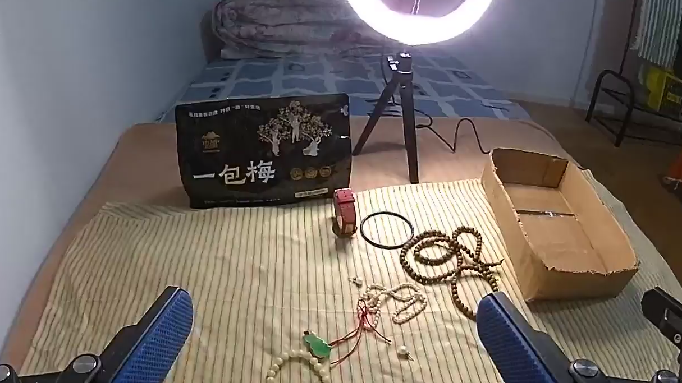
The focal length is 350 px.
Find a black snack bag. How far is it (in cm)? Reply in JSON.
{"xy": [241, 150], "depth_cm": 44.5}
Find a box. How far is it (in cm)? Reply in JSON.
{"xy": [568, 248], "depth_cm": 40.1}
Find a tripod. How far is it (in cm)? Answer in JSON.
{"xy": [400, 84], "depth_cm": 50.3}
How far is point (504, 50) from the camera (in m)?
1.70
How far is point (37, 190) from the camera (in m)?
0.36
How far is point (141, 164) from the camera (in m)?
0.56
